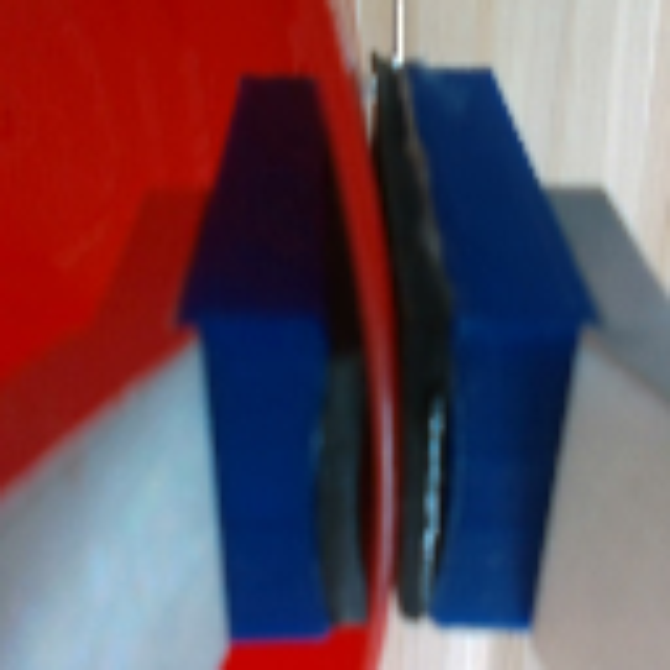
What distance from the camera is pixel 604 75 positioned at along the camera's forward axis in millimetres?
368

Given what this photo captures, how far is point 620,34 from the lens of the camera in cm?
36.5

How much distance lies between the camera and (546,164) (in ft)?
1.203

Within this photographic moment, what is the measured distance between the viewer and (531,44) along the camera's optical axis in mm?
342

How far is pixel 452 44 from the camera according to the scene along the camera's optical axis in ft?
1.059

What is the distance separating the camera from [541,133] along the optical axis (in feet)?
1.180

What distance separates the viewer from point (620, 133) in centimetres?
38.3

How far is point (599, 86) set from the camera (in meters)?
0.368

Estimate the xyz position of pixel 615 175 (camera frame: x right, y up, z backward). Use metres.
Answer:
(0.167, 0.071, -0.390)

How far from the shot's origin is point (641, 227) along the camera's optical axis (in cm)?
41.0
